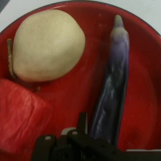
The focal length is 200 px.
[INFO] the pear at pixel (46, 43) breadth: 3.4in
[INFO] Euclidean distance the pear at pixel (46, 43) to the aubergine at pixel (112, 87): 3.4in
